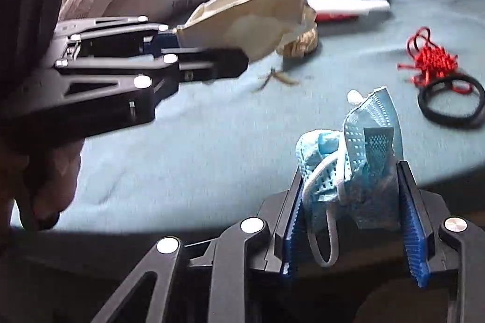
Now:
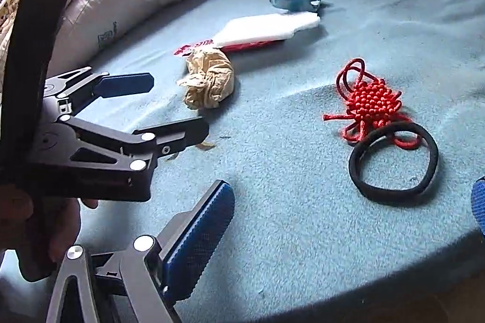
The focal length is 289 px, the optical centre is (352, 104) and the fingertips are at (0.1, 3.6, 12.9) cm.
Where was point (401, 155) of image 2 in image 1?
[457, 97]
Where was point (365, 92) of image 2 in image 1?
[430, 52]
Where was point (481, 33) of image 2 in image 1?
out of view
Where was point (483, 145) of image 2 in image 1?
out of view
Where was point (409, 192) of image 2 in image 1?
[463, 119]
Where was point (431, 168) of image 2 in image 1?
[480, 106]
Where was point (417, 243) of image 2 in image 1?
[470, 154]
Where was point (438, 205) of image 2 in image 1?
out of view
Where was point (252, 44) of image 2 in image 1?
[331, 16]
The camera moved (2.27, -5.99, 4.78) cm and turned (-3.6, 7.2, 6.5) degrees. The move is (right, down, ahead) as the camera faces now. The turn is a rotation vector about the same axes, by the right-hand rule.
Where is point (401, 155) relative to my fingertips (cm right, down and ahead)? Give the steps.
Match in image 1: (457, 97)
Lens distortion: small
Corrected for the turn = (457, 97) rotated by (3.6, -7.2, -6.5) degrees = (416, 70)
Disparity in y = 70 − 155 = -85 px
Pixels from centre = 70 − 104 = -34 px
Depth = (focal length × move down − pixels from centre × move ahead) / disparity = (289 × (-5.99) − (-34) × 4.78) / (-85) = (-1731.11 − (-162.52)) / (-85) = -1568.59 / (-85) = 18.5 cm
Right of the camera = (x − centre x) × depth / focal length = (401 − 352) × 18.5 / 289 = 3.1 cm
Down from the camera = (y − centre y) × depth / focal length = (155 − 104) × 18.5 / 289 = 3.3 cm
Offset = (right, down, depth) − fingertips = (3.1, 3.3, 18.5) − (0.1, 3.6, 12.9) = (3.0, -0.3, 5.6) cm
Is that point where the fingertips would close? no
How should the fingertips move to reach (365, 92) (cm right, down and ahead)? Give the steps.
Match in image 1: (430, 52)
Lens distortion: small
Corrected for the turn = (430, 52) rotated by (3.6, -7.2, -6.5) degrees = (386, 28)
Disparity in y = 28 − 92 = -64 px
Pixels from centre = 28 − 104 = -76 px
Depth = (focal length × move down − pixels from centre × move ahead) / disparity = (289 × (-5.99) − (-76) × 4.78) / (-64) = (-1731.11 − (-363.28)) / (-64) = -1367.83 / (-64) = 21.4 cm
Right of the camera = (x − centre x) × depth / focal length = (365 − 352) × 21.4 / 289 = 1.0 cm
Down from the camera = (y − centre y) × depth / focal length = (92 − 104) × 21.4 / 289 = -0.9 cm
Offset = (right, down, depth) − fingertips = (1.0, -0.9, 21.4) − (0.1, 3.6, 12.9) = (0.9, -4.5, 8.5) cm
Is that point where the fingertips would close? no
